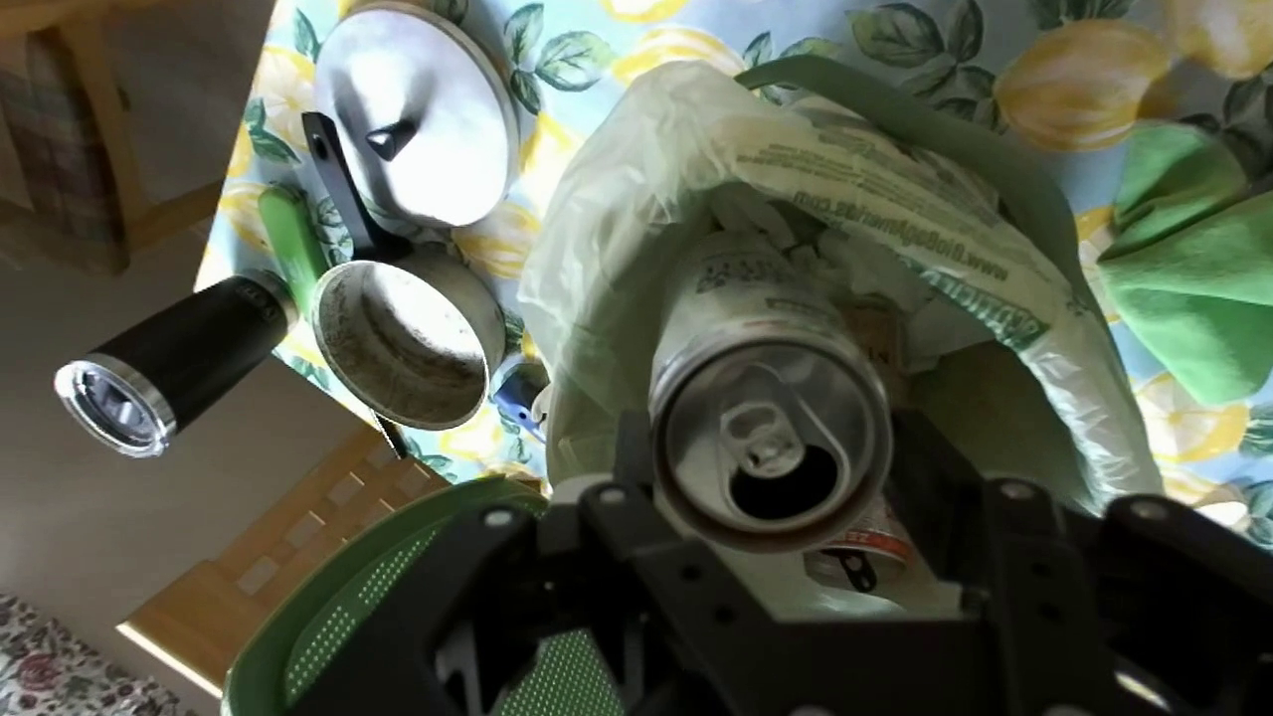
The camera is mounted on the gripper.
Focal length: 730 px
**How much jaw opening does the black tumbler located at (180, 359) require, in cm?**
8.7 centimetres

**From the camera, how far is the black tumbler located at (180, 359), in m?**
0.588 metres

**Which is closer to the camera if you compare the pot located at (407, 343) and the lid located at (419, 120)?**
The lid

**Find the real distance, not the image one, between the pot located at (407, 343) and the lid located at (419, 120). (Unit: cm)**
23.1 centimetres

